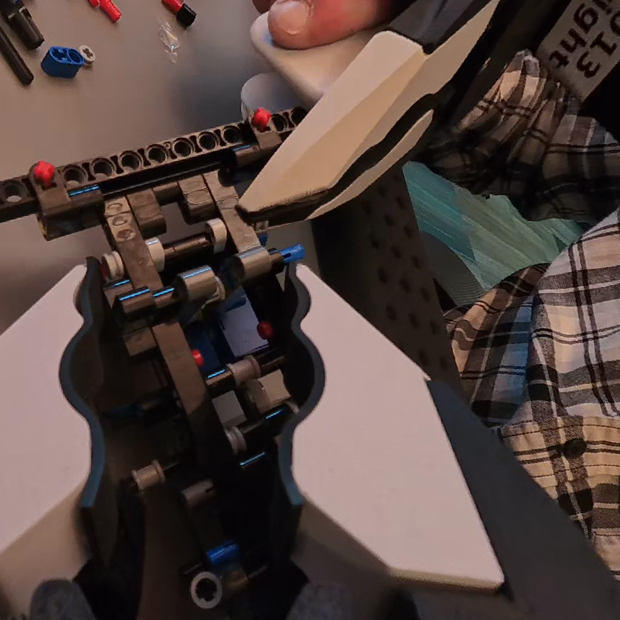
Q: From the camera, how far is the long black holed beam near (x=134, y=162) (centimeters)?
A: 13.4 cm.
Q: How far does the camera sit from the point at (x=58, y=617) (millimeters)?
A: 50 mm.
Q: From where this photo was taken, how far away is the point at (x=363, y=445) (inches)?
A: 3.2 in.
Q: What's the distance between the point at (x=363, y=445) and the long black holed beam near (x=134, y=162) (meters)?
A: 0.099 m.
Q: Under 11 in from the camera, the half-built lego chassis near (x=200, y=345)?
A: Yes.
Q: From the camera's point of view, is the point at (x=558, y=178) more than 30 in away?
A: No.
